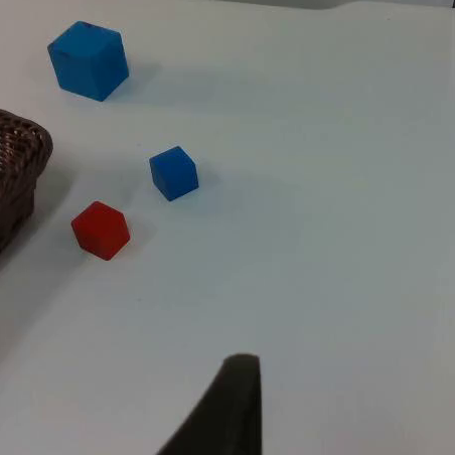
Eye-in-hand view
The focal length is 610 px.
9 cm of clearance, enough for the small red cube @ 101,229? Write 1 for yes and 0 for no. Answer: 1
